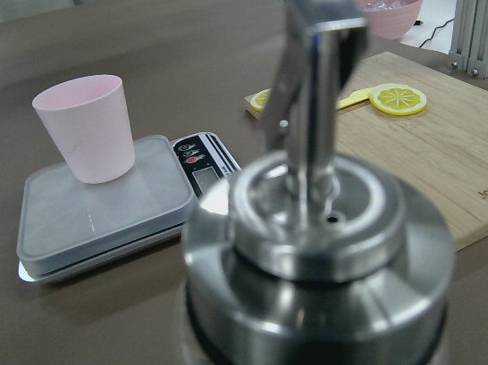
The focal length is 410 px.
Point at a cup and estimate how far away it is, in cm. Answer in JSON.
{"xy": [82, 111], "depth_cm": 33.5}
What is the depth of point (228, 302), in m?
0.130
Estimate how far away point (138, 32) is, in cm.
97.6
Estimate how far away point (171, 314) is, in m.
0.300
